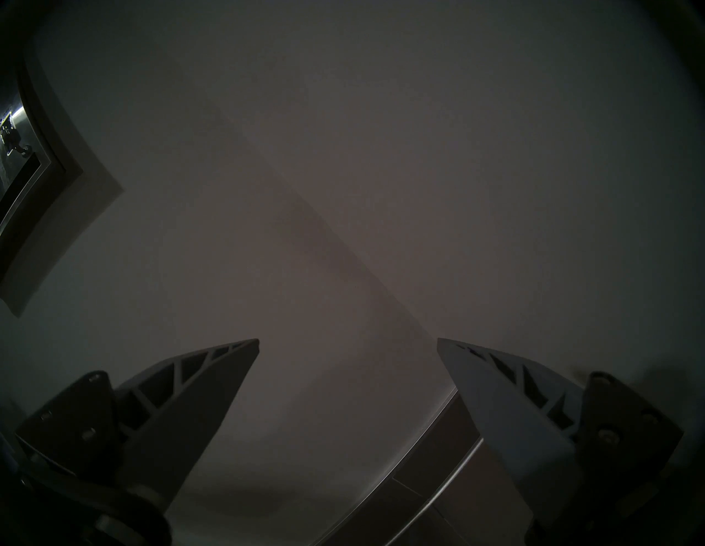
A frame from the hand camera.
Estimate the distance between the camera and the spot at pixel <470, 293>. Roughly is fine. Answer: around 32cm
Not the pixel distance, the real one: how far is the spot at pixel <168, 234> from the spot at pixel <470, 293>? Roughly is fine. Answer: around 46cm
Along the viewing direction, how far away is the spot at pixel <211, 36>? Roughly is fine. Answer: around 27cm
